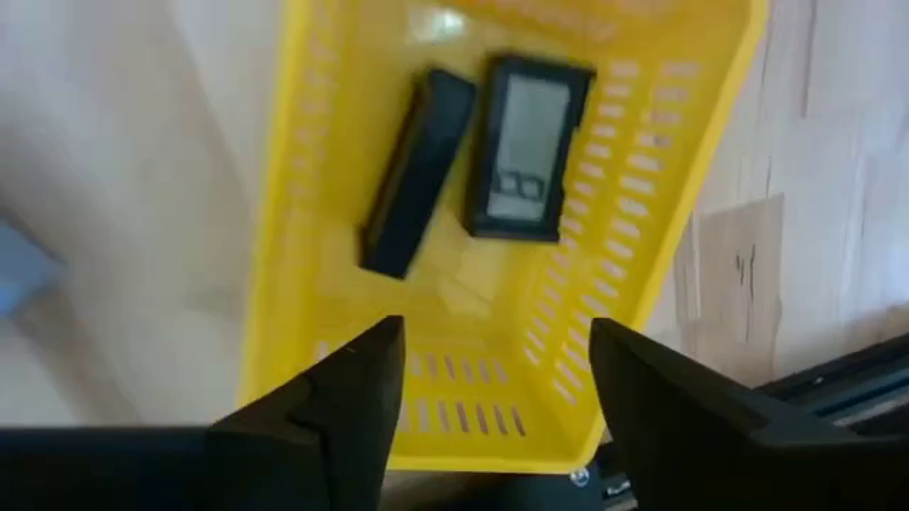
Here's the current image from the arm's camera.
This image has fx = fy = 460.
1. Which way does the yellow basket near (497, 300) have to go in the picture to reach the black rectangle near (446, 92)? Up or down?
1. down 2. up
2
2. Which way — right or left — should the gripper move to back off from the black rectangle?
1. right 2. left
1
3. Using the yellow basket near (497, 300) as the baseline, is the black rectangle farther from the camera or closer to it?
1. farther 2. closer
2
